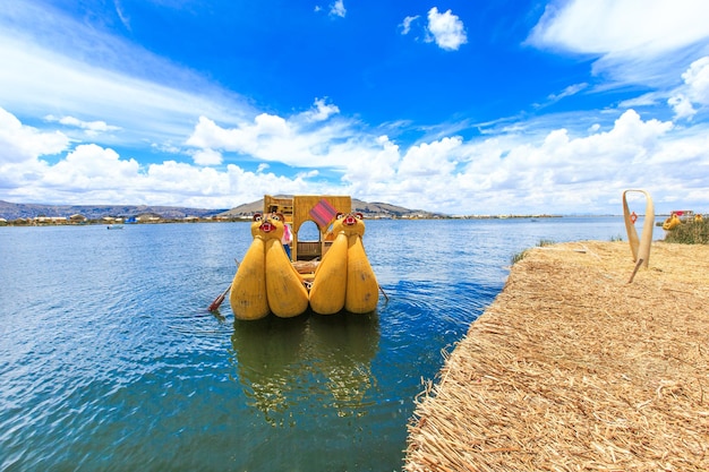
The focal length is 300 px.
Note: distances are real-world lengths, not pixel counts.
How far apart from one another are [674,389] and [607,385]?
0.88 m

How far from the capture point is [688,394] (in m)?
4.62

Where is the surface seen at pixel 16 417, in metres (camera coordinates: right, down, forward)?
(-7.92, 4.25, 7.04)

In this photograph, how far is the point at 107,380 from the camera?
850 cm

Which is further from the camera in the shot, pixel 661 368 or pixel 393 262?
pixel 393 262

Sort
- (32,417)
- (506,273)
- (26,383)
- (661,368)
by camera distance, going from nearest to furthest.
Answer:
1. (661,368)
2. (32,417)
3. (26,383)
4. (506,273)

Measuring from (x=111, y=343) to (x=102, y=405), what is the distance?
4.46 m

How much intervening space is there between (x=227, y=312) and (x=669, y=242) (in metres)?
40.7

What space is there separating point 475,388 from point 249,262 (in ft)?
26.6

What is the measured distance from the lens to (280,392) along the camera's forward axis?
774 cm

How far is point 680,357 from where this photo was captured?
5.86 meters

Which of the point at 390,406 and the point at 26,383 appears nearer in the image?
the point at 390,406

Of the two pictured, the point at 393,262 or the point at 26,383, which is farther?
the point at 393,262

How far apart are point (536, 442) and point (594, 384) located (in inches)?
82.0

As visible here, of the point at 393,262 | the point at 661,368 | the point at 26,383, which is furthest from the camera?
the point at 393,262

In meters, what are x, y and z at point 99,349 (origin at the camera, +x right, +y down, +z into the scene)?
(-8.94, 3.97, 10.52)

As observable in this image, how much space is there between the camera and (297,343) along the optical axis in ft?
34.3

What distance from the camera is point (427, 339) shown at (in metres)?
10.8

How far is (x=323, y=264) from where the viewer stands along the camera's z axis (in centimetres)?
1141

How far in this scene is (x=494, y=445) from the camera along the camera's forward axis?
390 centimetres

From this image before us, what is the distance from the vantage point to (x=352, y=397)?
7391mm

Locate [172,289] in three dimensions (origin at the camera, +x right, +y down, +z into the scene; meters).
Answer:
(-11.59, 3.39, 19.16)

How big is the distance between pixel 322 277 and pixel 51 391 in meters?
8.07
